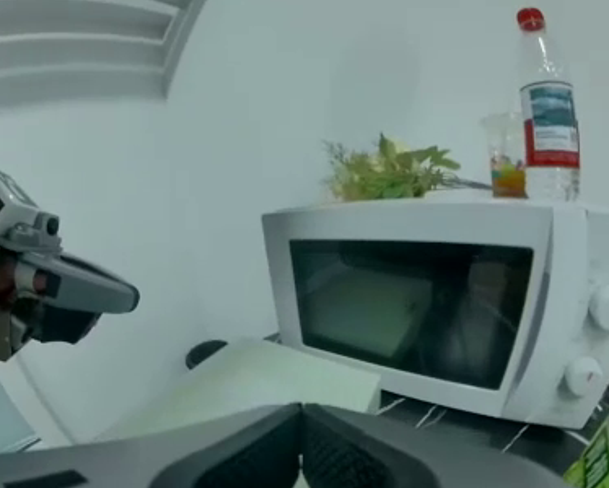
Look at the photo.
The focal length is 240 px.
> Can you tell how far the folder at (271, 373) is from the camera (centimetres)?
28.8
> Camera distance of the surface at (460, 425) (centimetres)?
21.5
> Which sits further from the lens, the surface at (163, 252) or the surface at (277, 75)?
surface at (163, 252)
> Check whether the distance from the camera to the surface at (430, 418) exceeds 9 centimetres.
Yes
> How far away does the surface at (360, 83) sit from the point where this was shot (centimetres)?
55.7
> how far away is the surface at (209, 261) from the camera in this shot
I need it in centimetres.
109.8
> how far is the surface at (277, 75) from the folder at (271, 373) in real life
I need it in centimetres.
79.2
